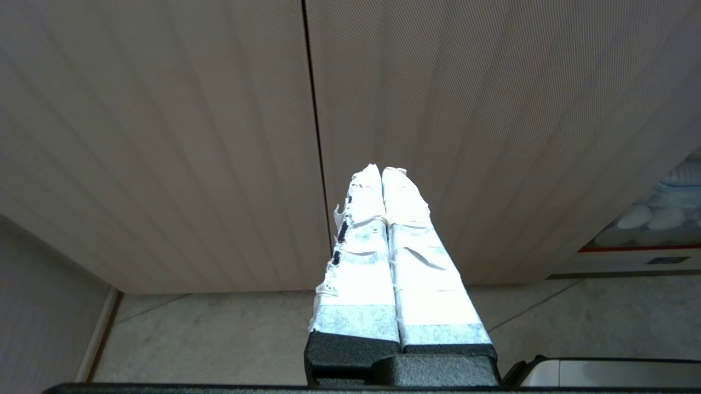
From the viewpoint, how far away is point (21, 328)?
0.53m

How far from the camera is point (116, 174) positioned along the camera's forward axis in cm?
39.1

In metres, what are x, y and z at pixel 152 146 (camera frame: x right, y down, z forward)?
(-0.199, -0.056, 0.353)

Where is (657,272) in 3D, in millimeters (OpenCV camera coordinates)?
(661, 152, 765)

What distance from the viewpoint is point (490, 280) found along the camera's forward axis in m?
0.70

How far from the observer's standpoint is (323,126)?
33.6 cm

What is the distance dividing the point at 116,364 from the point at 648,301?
1.07 meters

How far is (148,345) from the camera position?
69.1 centimetres

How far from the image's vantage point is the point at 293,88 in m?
0.30

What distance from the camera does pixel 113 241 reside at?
52.0 centimetres

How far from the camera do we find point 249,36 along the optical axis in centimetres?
25.9

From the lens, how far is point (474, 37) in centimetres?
26.6

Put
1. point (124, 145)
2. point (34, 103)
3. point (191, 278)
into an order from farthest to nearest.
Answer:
point (191, 278), point (124, 145), point (34, 103)

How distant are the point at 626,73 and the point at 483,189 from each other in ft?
0.58

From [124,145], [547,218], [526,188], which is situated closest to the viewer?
[124,145]

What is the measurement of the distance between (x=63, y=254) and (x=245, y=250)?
0.29 m

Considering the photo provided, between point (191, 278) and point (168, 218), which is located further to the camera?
point (191, 278)

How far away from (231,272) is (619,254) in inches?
28.69

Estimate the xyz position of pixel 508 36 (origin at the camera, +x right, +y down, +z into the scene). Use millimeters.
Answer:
(117, -124, 266)

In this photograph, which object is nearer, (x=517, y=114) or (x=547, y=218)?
(x=517, y=114)

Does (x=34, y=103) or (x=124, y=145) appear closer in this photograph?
(x=34, y=103)

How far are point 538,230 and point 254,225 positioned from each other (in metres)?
0.41

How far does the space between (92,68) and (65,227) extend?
12.41 inches
